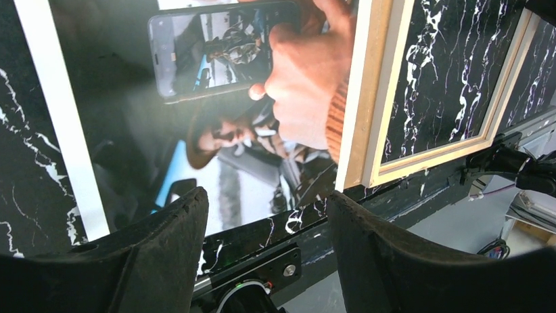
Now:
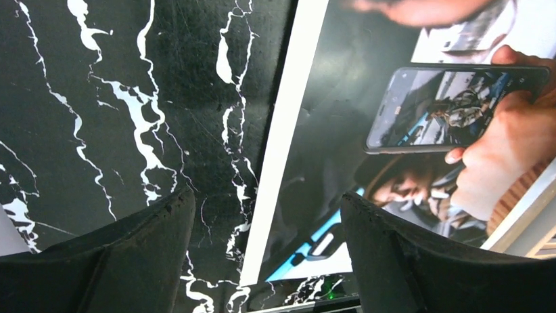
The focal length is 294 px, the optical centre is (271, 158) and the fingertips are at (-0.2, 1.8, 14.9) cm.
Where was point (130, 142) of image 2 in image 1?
out of view
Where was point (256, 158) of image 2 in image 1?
[49, 131]
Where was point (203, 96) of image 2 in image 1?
out of view
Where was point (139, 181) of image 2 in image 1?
out of view
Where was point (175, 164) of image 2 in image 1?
out of view
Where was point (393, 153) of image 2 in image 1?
[193, 99]
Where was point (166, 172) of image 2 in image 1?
out of view
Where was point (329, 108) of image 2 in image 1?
[99, 65]
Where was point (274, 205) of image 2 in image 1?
[94, 177]
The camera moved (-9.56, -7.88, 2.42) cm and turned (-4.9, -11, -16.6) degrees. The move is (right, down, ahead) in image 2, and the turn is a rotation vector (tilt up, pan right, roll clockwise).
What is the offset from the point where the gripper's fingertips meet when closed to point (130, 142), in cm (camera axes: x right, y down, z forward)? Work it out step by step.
In image 1: out of view, so can't triangulate
Depth: about 18.5 cm
Right of the camera = (x - centre x) * depth / focal length = (130 - 271) * 18.5 / 294 = -8.9 cm
Down from the camera = (y - centre y) * depth / focal length = (142 - 158) * 18.5 / 294 = -1.0 cm
From the fingertips = (right, down, depth) - fingertips = (-8.9, -1.0, 18.5) - (-0.2, 1.8, 14.9) = (-8.7, -2.8, 3.6) cm
If I closed now, would that point be between the fingertips? no
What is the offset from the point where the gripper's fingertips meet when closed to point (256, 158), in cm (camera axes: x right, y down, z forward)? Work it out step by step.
In image 1: (49, 131)
Lens distortion: small
Corrected for the turn = (49, 131) rotated by (4.9, 11, 16.6) degrees = (142, 61)
Shift in x = 142 - 256 = -114 px
Pixels from centre = 142 - 271 = -129 px
Depth = (focal length * move right - pixels from centre * move ahead) / shift = (294 * (-9.56) - (-129) * 2.42) / (-114) = (-2810.64 - (-312.18)) / (-114) = -2498.46 / (-114) = 21.9 cm
Right of the camera = (x - centre x) * depth / focal length = (256 - 271) * 21.9 / 294 = -1.1 cm
Down from the camera = (y - centre y) * depth / focal length = (158 - 158) * 21.9 / 294 = 0.0 cm
From the fingertips = (right, down, depth) - fingertips = (-1.1, 0.0, 21.9) - (-0.2, 1.8, 14.9) = (-0.9, -1.8, 7.0) cm
If I closed now, would that point be between the fingertips? no
